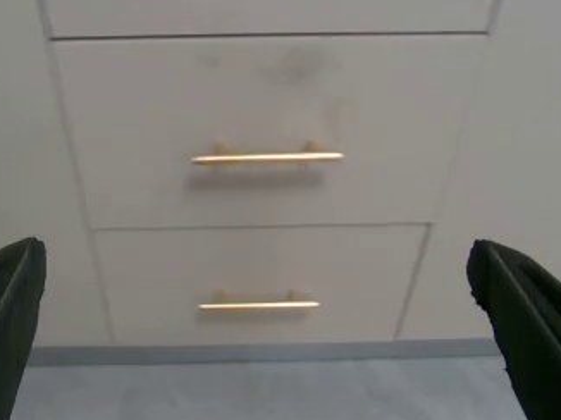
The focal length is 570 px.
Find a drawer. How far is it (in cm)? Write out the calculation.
Pixel: (343, 267)
Opposite edges: (106, 289), (406, 282)
Size in pixels = sqrt((406 - 106)^2 + (289 - 282)^2) = 300 px
Actual size ≈ 40.3 cm
Distance = focal length * actual size / size in pixels = 570 * 40.3 / 300 = 76.6 cm
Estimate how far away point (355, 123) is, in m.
0.592
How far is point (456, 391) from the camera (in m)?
0.821
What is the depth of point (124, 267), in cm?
72.7
